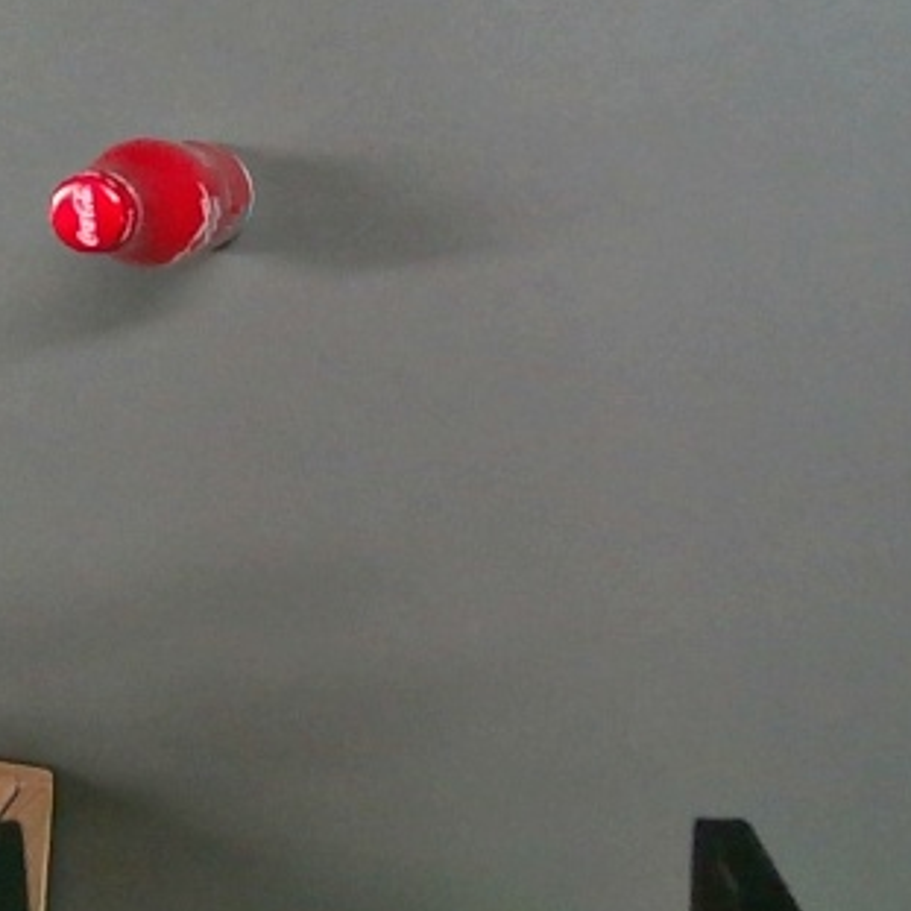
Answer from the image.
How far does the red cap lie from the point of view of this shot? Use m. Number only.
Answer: 0.393
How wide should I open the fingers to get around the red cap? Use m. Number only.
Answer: 0.029
